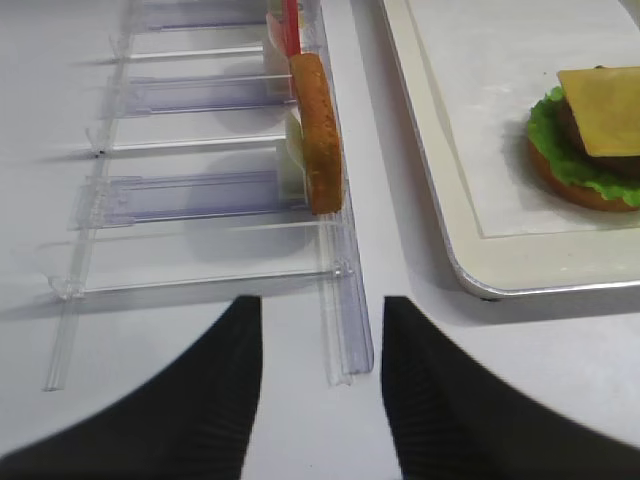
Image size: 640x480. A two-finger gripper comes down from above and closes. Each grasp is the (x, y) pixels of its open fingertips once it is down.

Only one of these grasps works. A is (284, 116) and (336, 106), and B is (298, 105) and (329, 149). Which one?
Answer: A

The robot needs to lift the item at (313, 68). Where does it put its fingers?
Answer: [[279, 132], [347, 121]]

